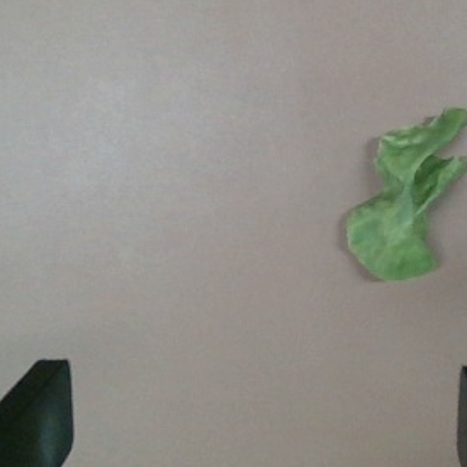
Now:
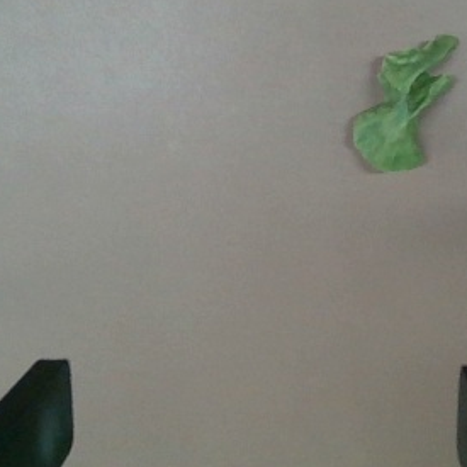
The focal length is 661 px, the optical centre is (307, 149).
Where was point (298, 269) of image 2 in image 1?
[284, 405]
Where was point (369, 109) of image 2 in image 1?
[365, 203]
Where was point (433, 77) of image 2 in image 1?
[443, 160]
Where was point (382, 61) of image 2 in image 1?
[379, 144]
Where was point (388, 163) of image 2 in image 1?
[391, 271]
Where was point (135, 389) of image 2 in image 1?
out of view
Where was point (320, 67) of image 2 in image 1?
[302, 152]
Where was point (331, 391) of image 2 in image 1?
out of view
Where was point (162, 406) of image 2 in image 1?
out of view
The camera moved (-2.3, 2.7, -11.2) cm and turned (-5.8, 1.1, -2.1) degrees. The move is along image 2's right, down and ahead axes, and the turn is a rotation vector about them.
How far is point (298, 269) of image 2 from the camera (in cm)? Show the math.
Match in image 1: (284, 405)
Lens distortion: small
Corrected for the turn = (284, 405) rotated by (5.8, -1.1, 2.1) degrees = (264, 330)
Disparity in y = 330 - 269 = 61 px
Pixels from centre = 330 - 149 = 181 px
Depth = (focal length · move down - pixels from centre · move ahead) / disparity = (661 · 2.7 - 181 · (-11.2)) / 61 = (1784.7 - (-2027.2)) / 61 = 3811.9 / 61 = 62.5 cm
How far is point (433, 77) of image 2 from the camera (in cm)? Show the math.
Match in image 1: (443, 160)
Lens distortion: small
Corrected for the turn = (443, 160) rotated by (5.8, -1.1, 2.1) degrees = (431, 98)
Disparity in y = 98 - 77 = 21 px
Pixels from centre = 98 - 149 = -51 px
Depth = (focal length · move down - pixels from centre · move ahead) / disparity = (661 · 2.7 - (-51) · (-11.2)) / 21 = (1784.7 - 571.2) / 21 = 1213.5 / 21 = 57.8 cm
